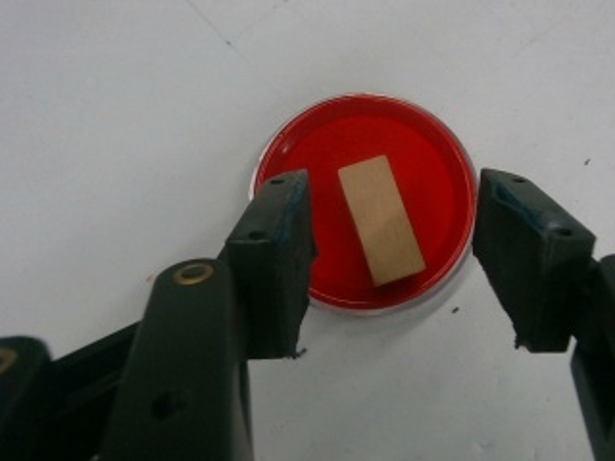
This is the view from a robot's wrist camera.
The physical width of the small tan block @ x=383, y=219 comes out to 1.4 cm.
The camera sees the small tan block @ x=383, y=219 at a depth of 11.6 cm.
